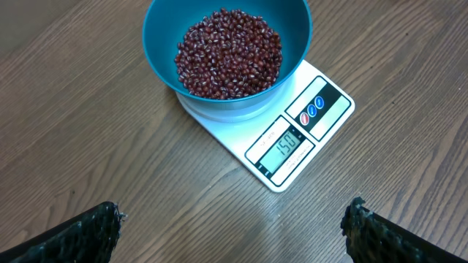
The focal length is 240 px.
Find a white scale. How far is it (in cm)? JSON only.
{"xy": [275, 139], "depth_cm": 28.0}
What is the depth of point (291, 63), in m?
0.256
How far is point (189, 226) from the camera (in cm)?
27.6
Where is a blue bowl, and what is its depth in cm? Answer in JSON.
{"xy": [171, 14], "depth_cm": 27.1}
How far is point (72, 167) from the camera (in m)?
0.305
